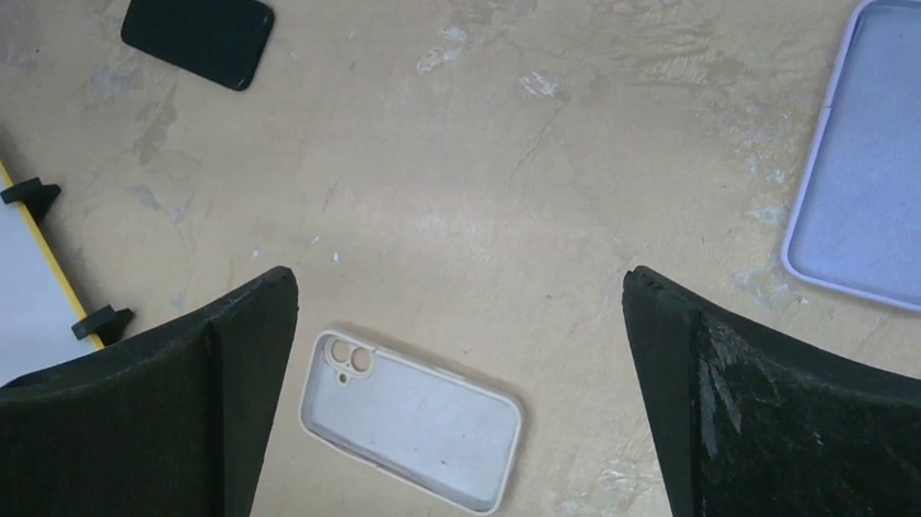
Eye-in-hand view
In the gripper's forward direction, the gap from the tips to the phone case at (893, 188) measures 10.3 centimeters.
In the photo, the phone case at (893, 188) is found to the right of the gripper.
